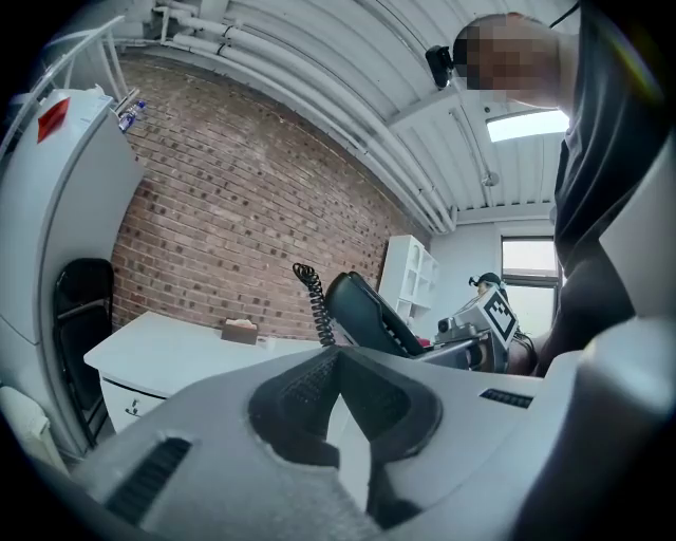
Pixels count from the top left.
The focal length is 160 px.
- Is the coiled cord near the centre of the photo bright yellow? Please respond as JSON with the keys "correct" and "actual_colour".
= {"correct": false, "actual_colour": "black"}
- For my depth test, please say which of the point at <273, 312> and the point at <453, 184> is the farther object.
= point at <453, 184>
- Which one is more distant from the lens: the point at <369, 280> or the telephone handset at pixel <364, 312>?
= point at <369, 280>
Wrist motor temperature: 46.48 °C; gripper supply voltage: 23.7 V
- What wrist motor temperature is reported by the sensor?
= The reported wrist motor temperature is 46.48 °C.
- How much farther off is the point at <446, 224> than the point at <406, 312>? (in m)
= 0.65
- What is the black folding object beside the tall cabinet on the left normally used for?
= It is a chair, which is normally used for sitting.
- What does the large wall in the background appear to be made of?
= The wall appears to be made of brick.
